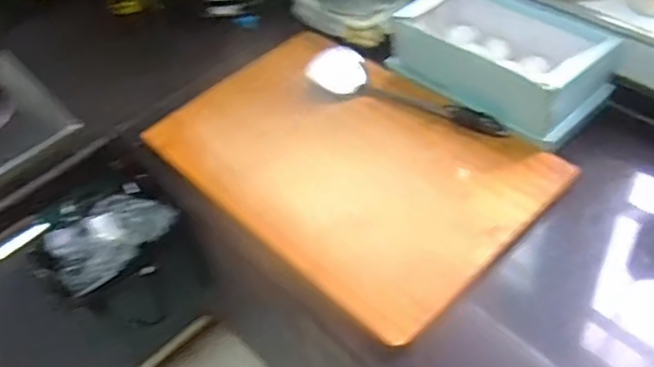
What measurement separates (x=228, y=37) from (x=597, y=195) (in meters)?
0.90

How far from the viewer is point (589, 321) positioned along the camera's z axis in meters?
1.71

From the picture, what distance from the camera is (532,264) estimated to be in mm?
1642

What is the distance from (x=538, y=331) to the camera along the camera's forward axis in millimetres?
1731

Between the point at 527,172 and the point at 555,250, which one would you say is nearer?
the point at 527,172

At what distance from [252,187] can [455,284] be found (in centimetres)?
31.6

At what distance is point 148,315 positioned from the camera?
43.42 inches

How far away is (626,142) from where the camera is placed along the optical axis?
0.96 m

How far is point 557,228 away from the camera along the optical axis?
1551 millimetres

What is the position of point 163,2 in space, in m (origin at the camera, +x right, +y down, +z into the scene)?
(-0.318, -0.352, 1.227)

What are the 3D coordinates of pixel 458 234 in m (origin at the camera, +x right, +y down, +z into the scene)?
(0.166, 0.064, 0.793)

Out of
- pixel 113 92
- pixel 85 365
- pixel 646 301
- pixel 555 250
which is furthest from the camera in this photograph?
pixel 646 301

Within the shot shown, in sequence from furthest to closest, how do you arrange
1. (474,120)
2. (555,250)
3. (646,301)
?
(646,301), (555,250), (474,120)

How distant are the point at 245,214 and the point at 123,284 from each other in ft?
1.04

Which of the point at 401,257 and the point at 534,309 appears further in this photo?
the point at 534,309

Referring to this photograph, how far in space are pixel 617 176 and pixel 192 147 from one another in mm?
954

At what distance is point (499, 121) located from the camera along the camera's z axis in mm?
898

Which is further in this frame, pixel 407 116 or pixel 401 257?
pixel 407 116

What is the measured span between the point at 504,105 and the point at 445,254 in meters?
0.25

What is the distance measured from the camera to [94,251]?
1.04m

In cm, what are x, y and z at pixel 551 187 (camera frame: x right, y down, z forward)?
(29.4, 0.5, 82.9)

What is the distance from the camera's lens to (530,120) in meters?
0.87

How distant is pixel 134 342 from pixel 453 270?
3.044 ft
